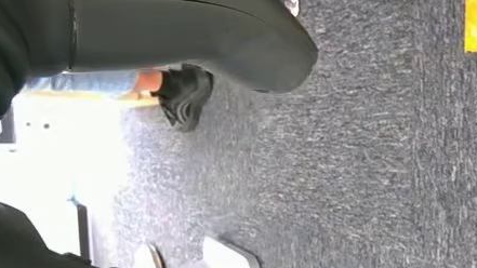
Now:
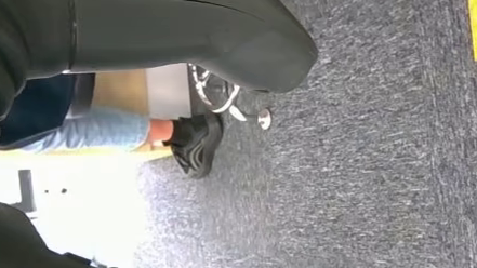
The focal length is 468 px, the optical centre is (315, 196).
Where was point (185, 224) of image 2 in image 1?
[168, 175]
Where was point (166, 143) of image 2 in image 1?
[153, 93]
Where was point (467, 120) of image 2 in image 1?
[450, 110]
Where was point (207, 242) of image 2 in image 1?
[188, 196]
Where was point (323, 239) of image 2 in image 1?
[302, 207]
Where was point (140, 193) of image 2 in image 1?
[124, 139]
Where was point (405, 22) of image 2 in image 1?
[402, 3]
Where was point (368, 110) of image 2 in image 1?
[357, 87]
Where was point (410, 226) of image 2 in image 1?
[385, 205]
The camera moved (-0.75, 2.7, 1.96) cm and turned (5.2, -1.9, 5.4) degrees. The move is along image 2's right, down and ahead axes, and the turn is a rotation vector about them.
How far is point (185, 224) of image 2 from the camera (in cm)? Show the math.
In image 1: (168, 175)
Lens distortion: small
Without the rotation = (168, 175) rotated by (-5.2, 1.9, -5.4) degrees = (185, 231)
Parallax in y = 231 - 224 = 7 px, too small to triangulate
Depth by eye ≈ 174.4 cm
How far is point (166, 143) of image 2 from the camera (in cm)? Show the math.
In image 1: (153, 93)
Lens distortion: small
Without the rotation = (153, 93) rotated by (-5.2, 1.9, -5.4) degrees = (166, 152)
Parallax in y = 152 - 143 = 9 px, too small to triangulate
Depth by eye ≈ 144.1 cm
